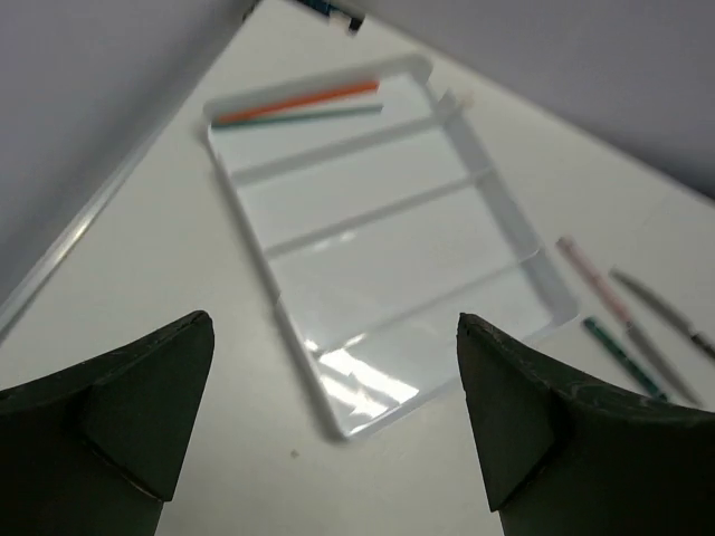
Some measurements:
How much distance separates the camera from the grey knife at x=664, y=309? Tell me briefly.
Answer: 0.499 m.
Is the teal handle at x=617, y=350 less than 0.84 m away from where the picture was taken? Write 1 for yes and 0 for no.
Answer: 1
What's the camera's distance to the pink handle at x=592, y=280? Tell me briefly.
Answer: It's about 0.487 m away.
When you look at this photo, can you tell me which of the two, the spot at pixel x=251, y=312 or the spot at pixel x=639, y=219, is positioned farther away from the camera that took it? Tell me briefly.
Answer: That would be the spot at pixel x=639, y=219.
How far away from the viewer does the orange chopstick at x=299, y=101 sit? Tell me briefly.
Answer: Looks like 0.469 m.
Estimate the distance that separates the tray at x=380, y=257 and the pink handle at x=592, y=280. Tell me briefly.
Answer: Looks like 0.248 m.
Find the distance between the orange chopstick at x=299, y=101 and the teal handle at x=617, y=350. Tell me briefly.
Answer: Somewhere around 0.431 m.
